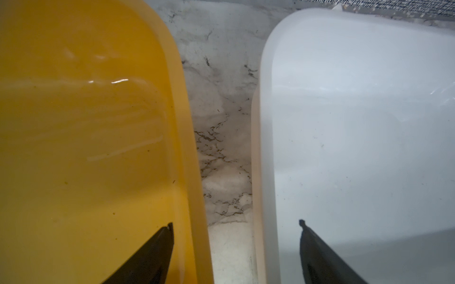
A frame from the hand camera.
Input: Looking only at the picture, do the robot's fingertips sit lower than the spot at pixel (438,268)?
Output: No.
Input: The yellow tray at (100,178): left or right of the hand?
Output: From what I can see, left.
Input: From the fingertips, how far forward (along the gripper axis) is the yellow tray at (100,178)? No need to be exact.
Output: It's 4 cm.
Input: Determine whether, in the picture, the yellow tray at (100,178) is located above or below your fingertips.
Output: In the picture, the yellow tray at (100,178) is above the fingertips.
